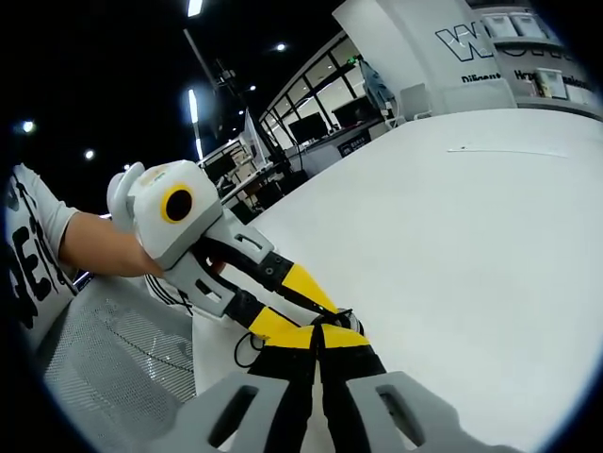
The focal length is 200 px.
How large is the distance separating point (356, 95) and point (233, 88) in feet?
9.701

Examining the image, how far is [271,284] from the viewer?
0.485 feet

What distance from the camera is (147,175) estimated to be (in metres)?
0.107

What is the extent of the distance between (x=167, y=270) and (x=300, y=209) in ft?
1.155

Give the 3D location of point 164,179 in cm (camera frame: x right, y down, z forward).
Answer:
(-9.8, -3.5, 10.4)

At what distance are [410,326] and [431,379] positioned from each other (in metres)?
0.045

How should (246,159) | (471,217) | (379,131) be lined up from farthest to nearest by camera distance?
1. (246,159)
2. (379,131)
3. (471,217)

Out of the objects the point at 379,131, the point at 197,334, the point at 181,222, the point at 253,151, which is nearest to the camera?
the point at 181,222

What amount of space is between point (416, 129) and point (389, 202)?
0.566 meters

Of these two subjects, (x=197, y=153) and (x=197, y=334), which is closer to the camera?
(x=197, y=334)

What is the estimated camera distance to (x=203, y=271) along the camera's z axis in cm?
13.9

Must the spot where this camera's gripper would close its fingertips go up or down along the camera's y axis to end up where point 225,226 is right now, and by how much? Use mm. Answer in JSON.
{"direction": "up", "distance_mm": 66}

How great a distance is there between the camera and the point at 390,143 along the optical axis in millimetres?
596

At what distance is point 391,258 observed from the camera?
0.185 meters

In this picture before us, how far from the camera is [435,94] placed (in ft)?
4.534

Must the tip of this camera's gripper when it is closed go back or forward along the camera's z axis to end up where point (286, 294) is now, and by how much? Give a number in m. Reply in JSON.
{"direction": "forward", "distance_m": 0.023}

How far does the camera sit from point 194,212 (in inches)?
5.23

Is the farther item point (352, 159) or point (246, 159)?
point (246, 159)

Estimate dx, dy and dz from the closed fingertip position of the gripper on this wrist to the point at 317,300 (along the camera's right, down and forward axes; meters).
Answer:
(0.000, -0.012, 0.014)

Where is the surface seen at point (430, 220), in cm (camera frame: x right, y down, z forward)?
(13.5, -1.3, 19.8)

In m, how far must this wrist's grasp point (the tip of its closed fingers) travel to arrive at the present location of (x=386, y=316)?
0.054

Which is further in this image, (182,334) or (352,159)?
(352,159)

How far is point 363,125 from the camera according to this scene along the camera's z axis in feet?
6.448

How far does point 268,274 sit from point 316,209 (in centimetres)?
27.5

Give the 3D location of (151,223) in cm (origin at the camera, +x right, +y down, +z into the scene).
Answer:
(-10.8, -0.6, 10.2)

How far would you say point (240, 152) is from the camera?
4.010 meters

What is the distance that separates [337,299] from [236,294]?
9.2 cm
